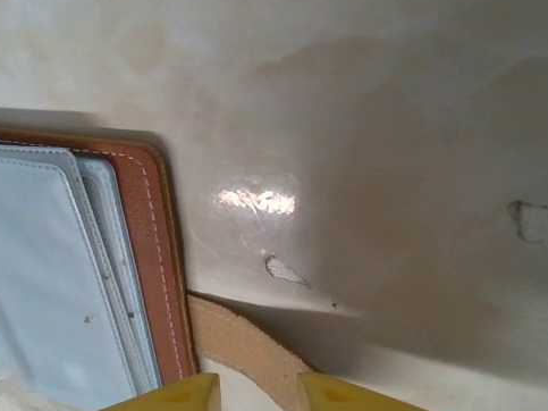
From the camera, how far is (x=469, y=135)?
0.075 meters

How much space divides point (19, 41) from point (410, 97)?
3.49 inches

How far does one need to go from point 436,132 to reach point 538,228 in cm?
2.4

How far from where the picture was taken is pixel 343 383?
3.23 inches

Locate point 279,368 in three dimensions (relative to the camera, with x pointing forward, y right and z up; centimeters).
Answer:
(11.5, 0.1, -4.2)

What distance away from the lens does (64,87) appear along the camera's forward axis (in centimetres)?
10.4

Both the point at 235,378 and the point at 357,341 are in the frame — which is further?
the point at 235,378

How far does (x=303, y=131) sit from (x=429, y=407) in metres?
0.071

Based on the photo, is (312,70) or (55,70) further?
(55,70)

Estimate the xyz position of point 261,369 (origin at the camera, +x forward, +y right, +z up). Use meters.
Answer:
(0.118, -0.003, -0.044)

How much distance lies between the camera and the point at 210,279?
113 millimetres

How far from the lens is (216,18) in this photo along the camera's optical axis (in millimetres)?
82

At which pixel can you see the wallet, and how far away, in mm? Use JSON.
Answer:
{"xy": [30, 267], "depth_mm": 120}

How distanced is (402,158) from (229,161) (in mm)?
35

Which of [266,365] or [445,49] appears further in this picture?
[266,365]

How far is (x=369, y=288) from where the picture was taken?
9.5cm

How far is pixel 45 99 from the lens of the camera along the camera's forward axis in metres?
0.107

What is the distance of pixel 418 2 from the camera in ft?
0.227
